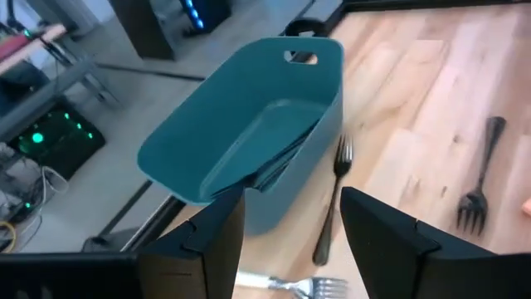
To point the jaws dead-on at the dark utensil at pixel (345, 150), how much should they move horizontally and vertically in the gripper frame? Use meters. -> Right 0.097 metres / down 0.071 metres
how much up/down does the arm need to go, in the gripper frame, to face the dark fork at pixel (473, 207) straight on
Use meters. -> Down 0.092 metres
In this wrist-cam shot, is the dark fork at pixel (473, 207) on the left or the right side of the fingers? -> Right
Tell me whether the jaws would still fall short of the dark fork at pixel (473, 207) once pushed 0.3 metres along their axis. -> No
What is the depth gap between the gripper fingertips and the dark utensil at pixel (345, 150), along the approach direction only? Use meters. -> Roughly 0.256 metres
